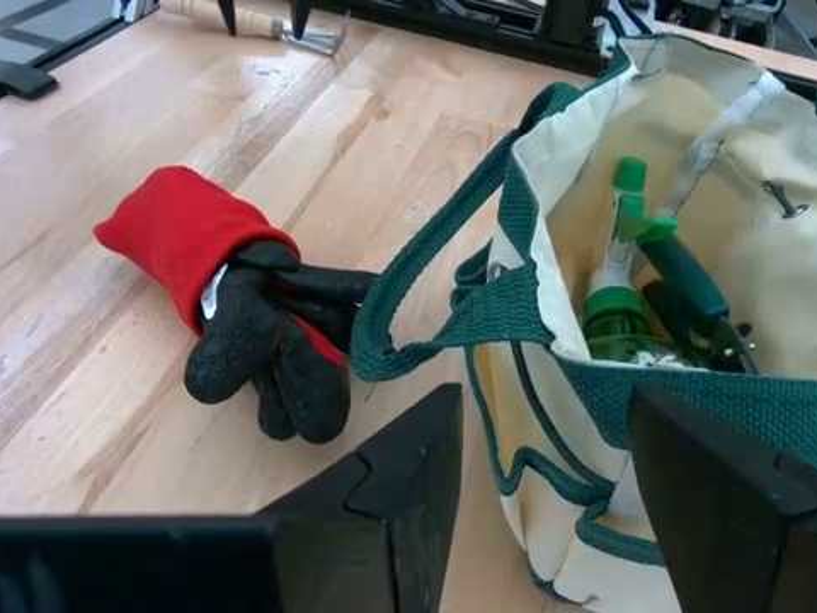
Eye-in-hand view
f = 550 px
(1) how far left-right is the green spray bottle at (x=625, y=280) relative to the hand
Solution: right by 2.0 inches
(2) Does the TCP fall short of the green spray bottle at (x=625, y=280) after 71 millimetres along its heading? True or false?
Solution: true
